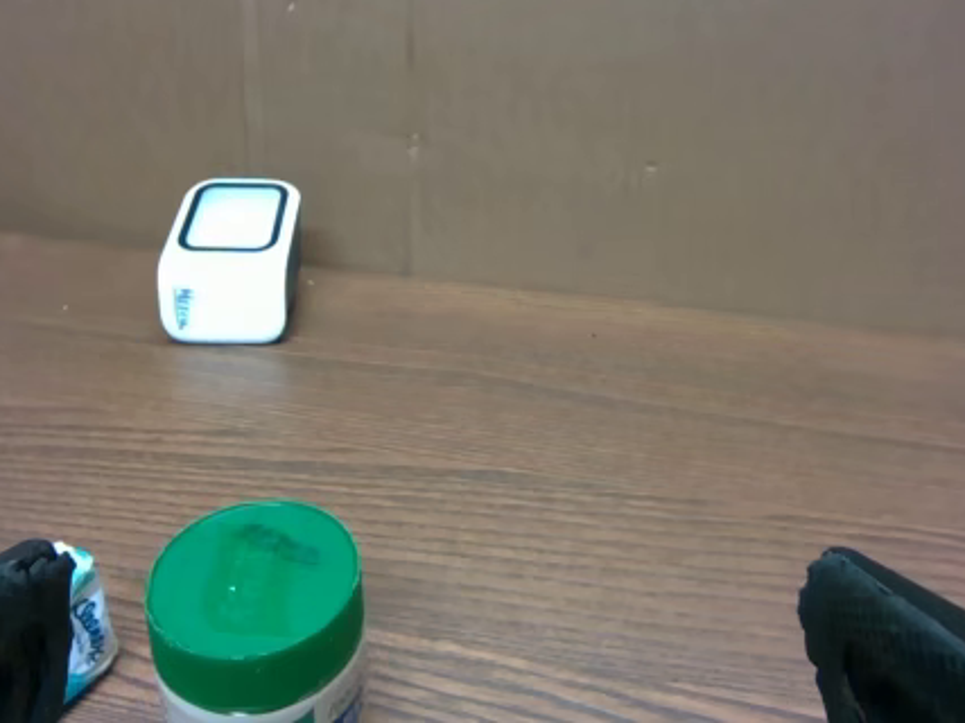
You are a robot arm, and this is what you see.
Q: Along the approach axis only, how far from the fingertips to the jar located at (251, 597) in inches? A rough figure will do.
A: approximately 3 in
Q: Could you tell me the side and height adjustment to line the gripper up with the jar located at (251, 597) in inches? A rough figure will do.
A: left: 2 in and down: 4 in
